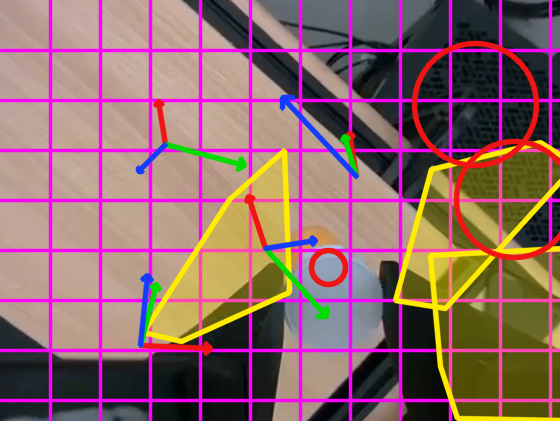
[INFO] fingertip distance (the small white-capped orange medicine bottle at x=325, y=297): 0.8 cm
